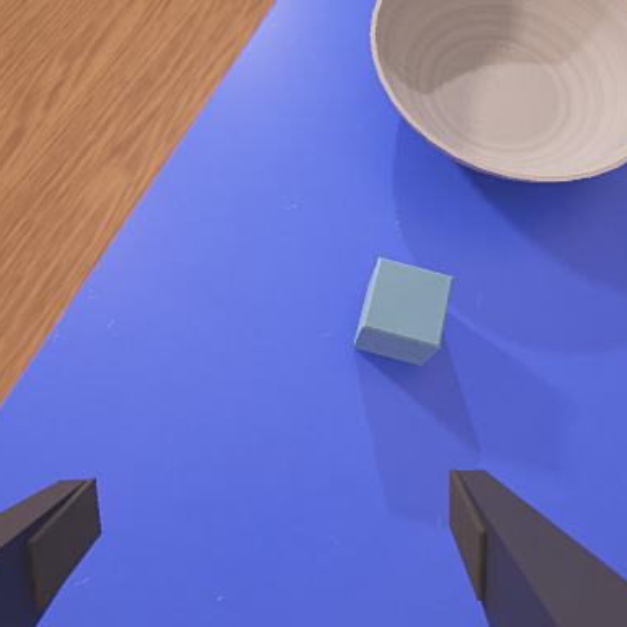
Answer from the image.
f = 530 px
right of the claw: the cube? Yes.
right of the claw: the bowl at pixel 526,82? Yes.
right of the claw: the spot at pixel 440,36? Yes.
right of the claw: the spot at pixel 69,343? No.
